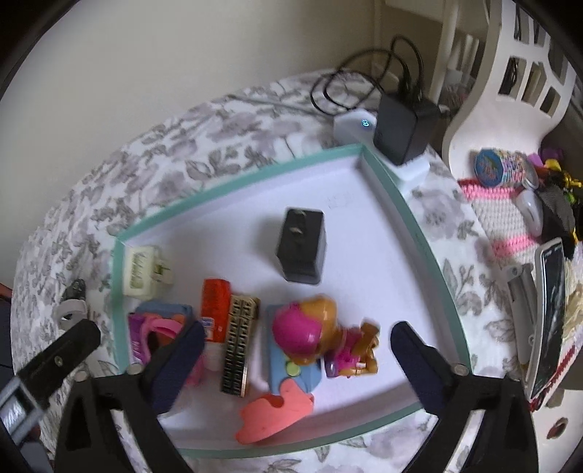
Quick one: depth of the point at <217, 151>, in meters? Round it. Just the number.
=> 0.26
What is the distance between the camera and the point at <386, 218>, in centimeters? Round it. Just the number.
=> 20
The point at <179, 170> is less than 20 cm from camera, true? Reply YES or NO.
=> NO
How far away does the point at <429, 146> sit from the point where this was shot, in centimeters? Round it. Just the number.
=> 23
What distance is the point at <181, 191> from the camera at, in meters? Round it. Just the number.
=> 0.24
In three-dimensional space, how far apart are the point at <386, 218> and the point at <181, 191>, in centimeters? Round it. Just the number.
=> 24
